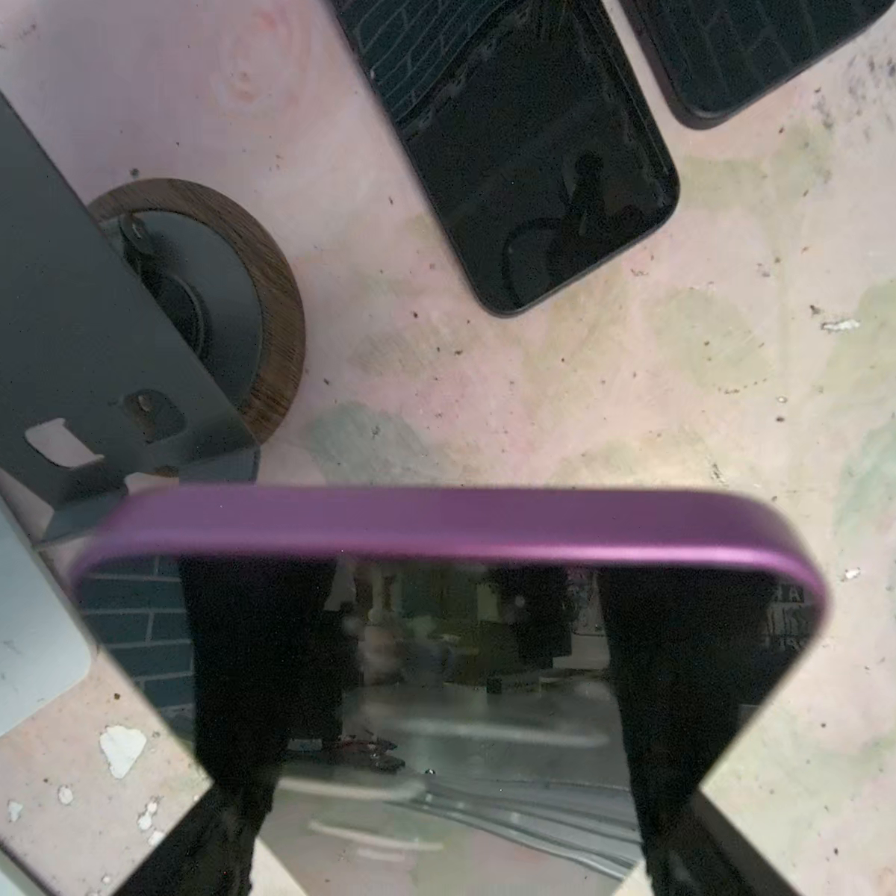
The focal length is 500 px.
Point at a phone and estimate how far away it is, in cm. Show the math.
Position in the image: (502, 82)
Edges: (412, 163), (624, 56)
Span in the image = √((624 − 412)² + (163 − 56)²) = 237 px
True span ≈ 7.1 cm
Depth = focal length × true span ÷ span in the image = 500 × 7.1 ÷ 237 = 15.0 cm
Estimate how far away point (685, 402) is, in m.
0.17
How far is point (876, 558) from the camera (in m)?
0.17
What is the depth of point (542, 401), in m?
0.17
